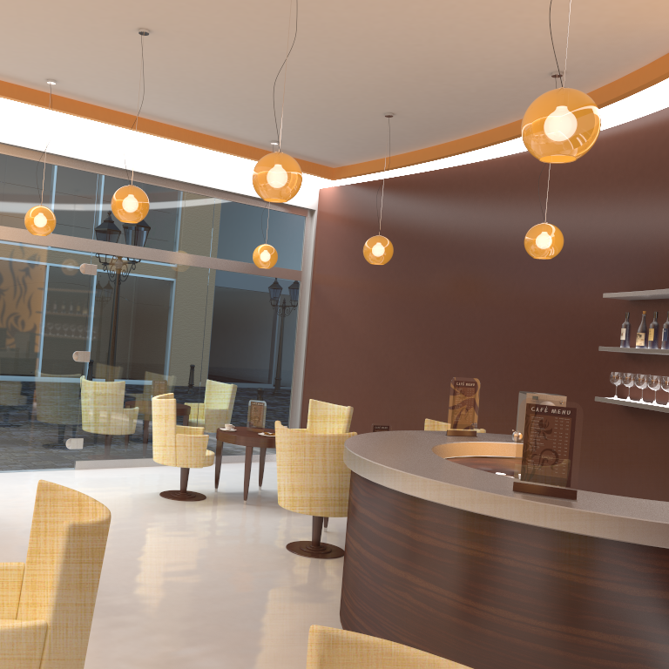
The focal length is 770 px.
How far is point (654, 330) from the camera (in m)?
5.981
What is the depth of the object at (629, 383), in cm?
626.1
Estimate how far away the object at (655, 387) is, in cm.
593.6
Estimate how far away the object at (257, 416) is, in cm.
817.9
